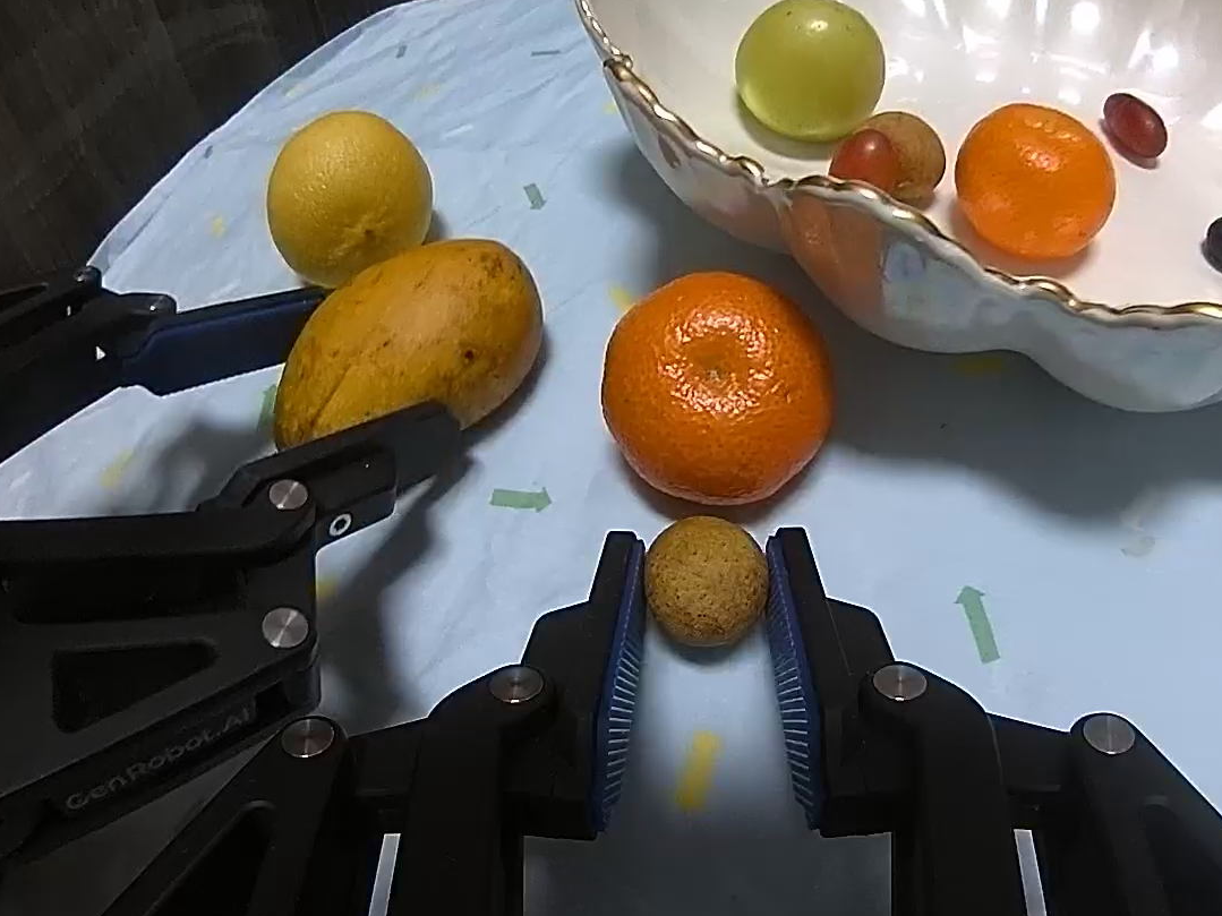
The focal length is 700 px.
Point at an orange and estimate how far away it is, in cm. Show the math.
Location: (715, 393)
Edges: (601, 388), (831, 388)
Size in the image = 831 - 601 = 230 px
True size ≈ 4.5 cm
Depth = focal length · true size / size in the image = 700 · 4.5 / 230 = 13.7 cm
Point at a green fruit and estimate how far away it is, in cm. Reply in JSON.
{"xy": [809, 57], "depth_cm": 19.1}
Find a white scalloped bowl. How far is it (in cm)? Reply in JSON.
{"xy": [985, 5], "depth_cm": 26.3}
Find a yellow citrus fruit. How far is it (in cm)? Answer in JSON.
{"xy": [350, 194], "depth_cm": 17.0}
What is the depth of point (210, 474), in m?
0.158
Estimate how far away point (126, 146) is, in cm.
30.8
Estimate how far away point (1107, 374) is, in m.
0.109
